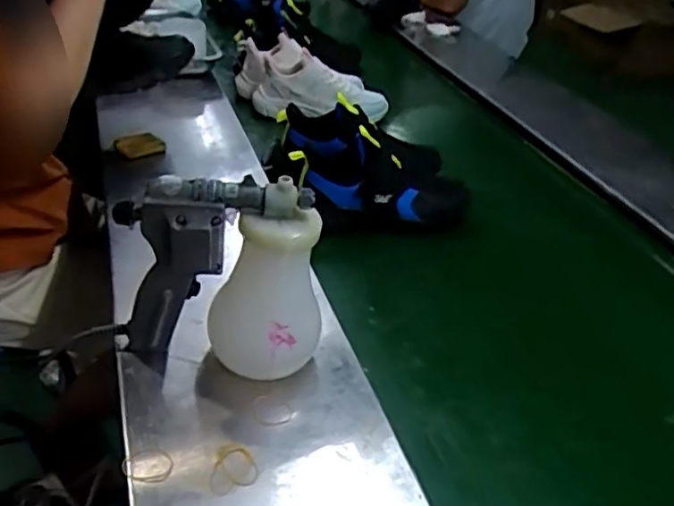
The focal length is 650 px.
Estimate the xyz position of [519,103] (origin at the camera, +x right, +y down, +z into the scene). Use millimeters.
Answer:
(387, -317, 1366)

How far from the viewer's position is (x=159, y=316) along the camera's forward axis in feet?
2.027

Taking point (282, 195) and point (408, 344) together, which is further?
point (408, 344)

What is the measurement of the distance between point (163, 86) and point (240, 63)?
6.88 inches

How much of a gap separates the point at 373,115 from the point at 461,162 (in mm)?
210

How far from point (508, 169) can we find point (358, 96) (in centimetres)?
30.5

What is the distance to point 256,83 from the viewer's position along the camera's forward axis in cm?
116.4

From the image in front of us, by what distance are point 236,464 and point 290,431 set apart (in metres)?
0.059

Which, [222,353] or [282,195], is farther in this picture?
[222,353]

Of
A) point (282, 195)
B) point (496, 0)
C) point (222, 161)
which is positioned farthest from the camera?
point (496, 0)

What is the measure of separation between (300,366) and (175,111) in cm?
67.0

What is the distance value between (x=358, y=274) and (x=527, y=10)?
136.3 cm

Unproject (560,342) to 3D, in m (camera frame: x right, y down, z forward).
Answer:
(0.267, 0.107, 0.771)

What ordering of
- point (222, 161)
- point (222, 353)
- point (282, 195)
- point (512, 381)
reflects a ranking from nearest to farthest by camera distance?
point (282, 195)
point (222, 353)
point (512, 381)
point (222, 161)

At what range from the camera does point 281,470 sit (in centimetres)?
55.1

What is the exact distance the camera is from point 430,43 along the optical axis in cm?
163.4

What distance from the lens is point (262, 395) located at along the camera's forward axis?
0.618 meters

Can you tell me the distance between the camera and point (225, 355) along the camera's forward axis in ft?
2.054

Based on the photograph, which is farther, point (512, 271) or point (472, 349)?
point (512, 271)

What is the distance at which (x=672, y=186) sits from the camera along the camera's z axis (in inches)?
42.85

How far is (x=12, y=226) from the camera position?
34.30 inches

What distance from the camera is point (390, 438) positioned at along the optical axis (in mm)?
591

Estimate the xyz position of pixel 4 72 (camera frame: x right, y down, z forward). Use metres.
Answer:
(-0.344, -0.186, 0.668)
